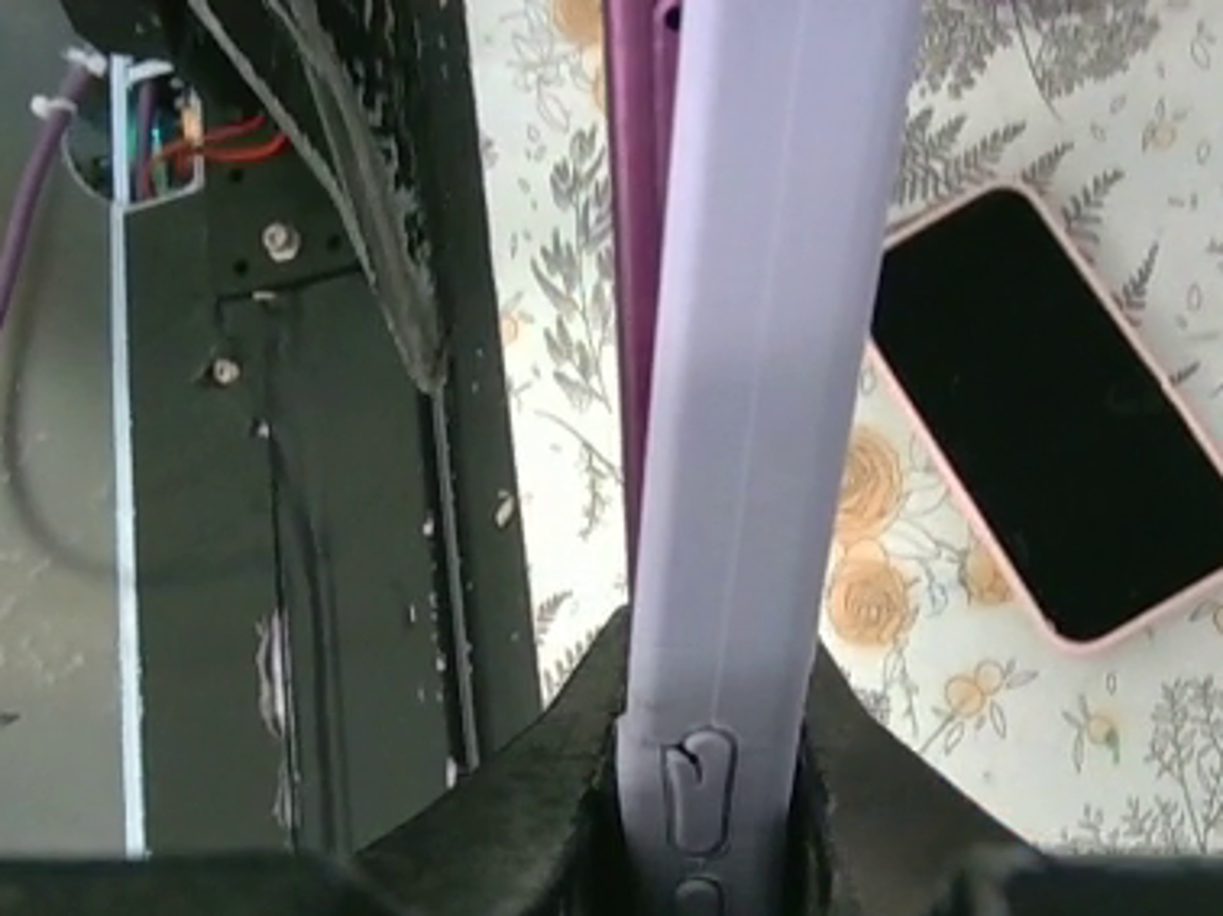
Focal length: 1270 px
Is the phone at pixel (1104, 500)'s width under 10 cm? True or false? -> True
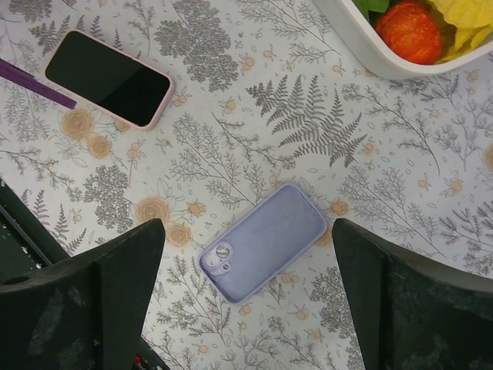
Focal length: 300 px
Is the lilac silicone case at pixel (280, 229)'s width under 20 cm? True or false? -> True
